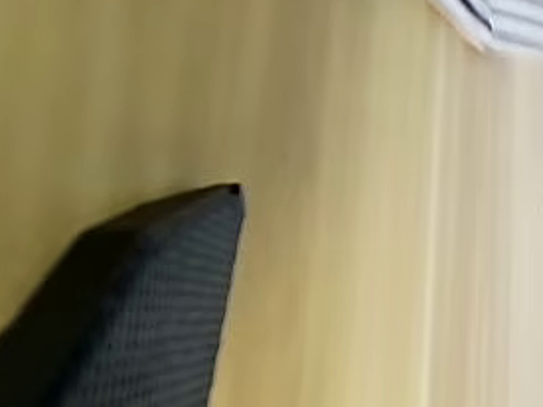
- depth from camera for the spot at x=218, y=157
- About 114 mm.
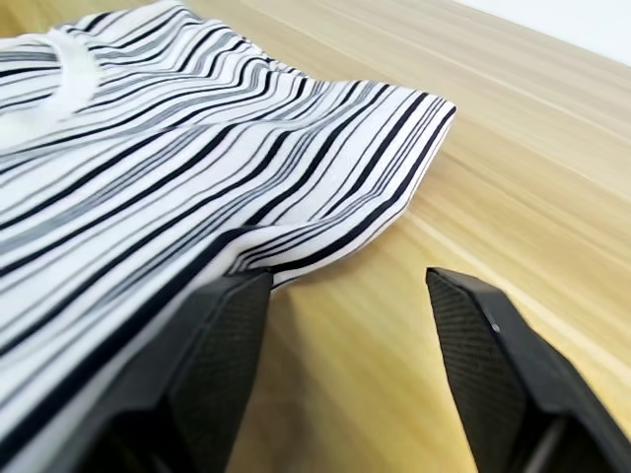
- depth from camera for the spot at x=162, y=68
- About 201 mm.
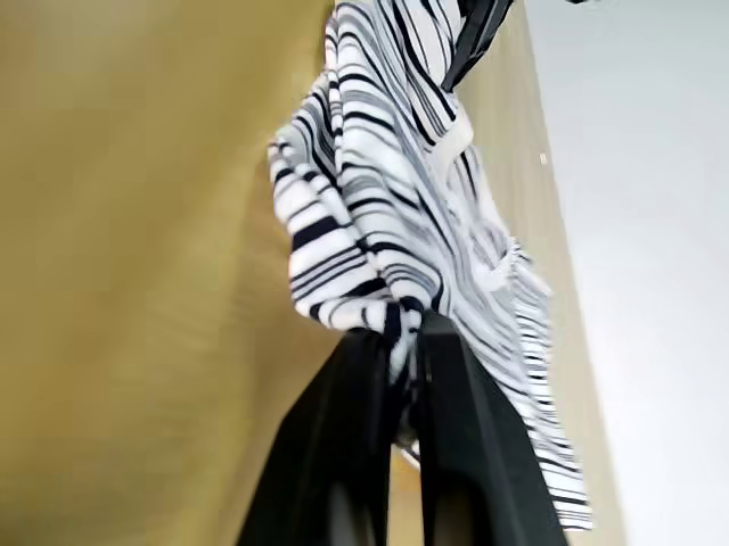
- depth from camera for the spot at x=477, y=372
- About 70 mm.
